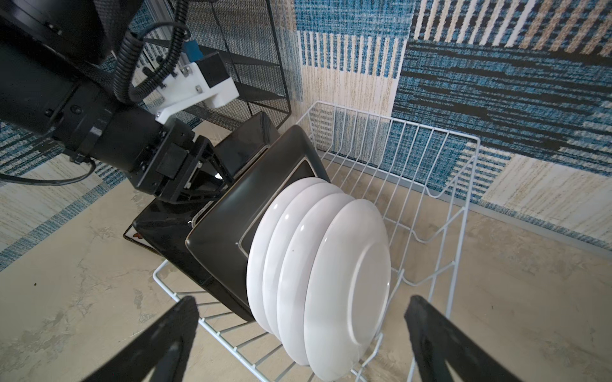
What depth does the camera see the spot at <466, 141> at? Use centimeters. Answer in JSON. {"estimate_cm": 39.0}
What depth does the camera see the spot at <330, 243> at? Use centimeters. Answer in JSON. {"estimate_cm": 21.3}
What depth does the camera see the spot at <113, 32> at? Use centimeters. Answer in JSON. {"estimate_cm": 14.5}
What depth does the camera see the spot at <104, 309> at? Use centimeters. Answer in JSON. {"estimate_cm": 37.8}
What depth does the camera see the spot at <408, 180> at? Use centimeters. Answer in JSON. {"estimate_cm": 45.8}
